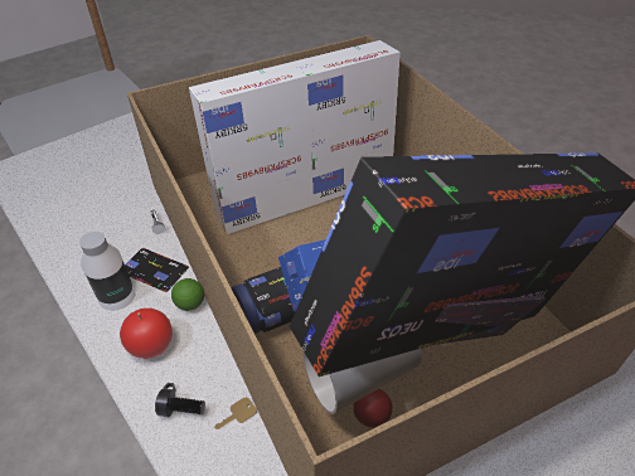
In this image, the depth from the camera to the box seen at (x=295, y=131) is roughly 0.745 metres.
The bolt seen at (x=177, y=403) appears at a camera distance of 0.579 metres.
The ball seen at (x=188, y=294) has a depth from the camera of 0.671 metres.
